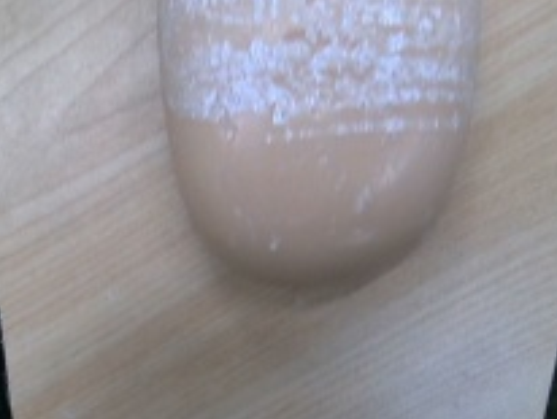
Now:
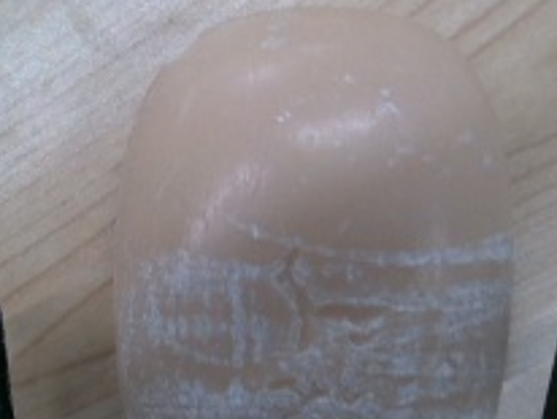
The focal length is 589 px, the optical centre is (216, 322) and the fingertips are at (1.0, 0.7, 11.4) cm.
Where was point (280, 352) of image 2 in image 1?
[292, 6]
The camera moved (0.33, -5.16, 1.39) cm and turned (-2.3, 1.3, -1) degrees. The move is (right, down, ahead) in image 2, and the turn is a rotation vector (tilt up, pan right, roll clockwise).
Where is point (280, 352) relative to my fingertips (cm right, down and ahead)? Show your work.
In image 1: (292, 6)
Lens distortion: small
With the camera's turn undone = (292, 6) rotated by (2.3, -1.3, 1) degrees = (286, -23)
Parallax in y = -23 - 352 = -375 px
Pixels from centre = -23 - 322 = -345 px
Depth = (focal length × move down - pixels from centre × move ahead) / parallax = (589 × (-5.16) - (-345) × 1.39) / (-375) = (-3039.24 - (-479.55)) / (-375) = -2559.69 / (-375) = 6.8 cm
Right of the camera = (x - centre x) × depth / focal length = (280 - 216) × 6.8 / 589 = 0.7 cm
Down from the camera = (y - centre y) × depth / focal length = (352 - 322) × 6.8 / 589 = 0.3 cm
Offset = (right, down, depth) - fingertips = (0.7, 0.3, 6.8) - (1.0, 0.7, 11.4) = (-0.3, -0.4, -4.6) cm
Between the fingers? maybe
